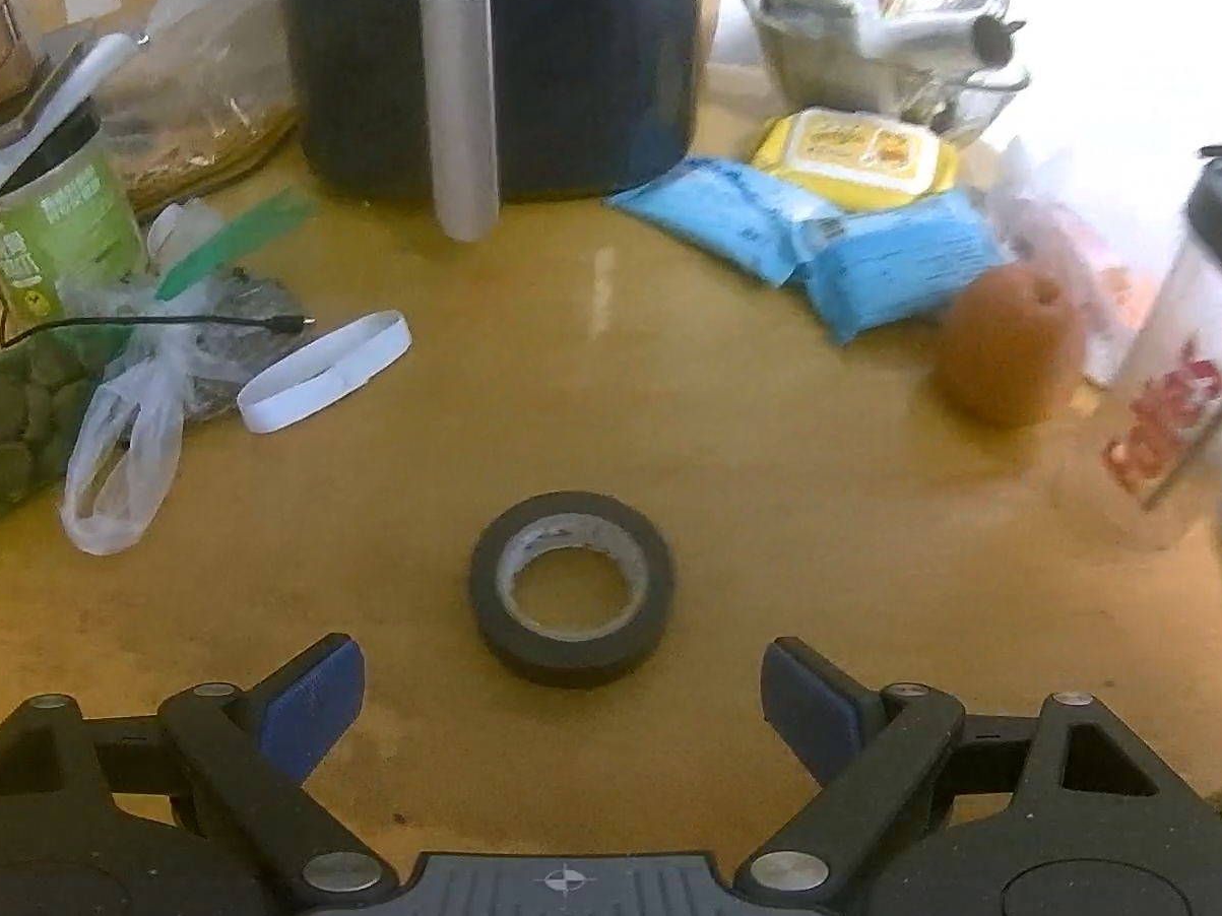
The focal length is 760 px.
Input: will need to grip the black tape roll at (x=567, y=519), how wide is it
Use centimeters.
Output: 7.1
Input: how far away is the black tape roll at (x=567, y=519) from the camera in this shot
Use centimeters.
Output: 27.9
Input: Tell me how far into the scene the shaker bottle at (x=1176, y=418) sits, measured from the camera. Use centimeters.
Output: 22.0
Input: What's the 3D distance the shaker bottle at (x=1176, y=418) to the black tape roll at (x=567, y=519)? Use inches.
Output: 9.7
